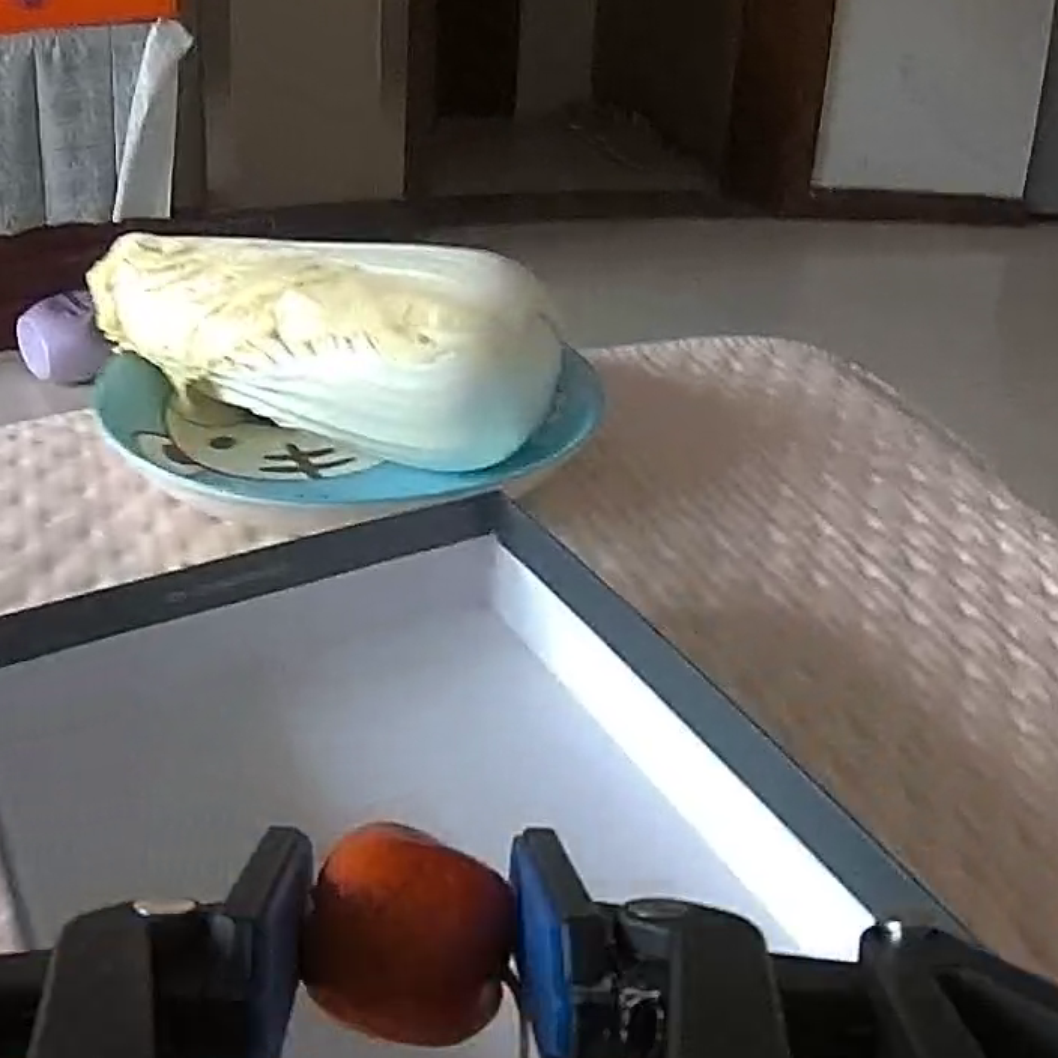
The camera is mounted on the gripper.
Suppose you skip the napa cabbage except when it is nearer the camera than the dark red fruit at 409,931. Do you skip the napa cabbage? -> Yes
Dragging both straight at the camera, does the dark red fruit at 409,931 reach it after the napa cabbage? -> No
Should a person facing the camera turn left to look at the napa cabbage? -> No
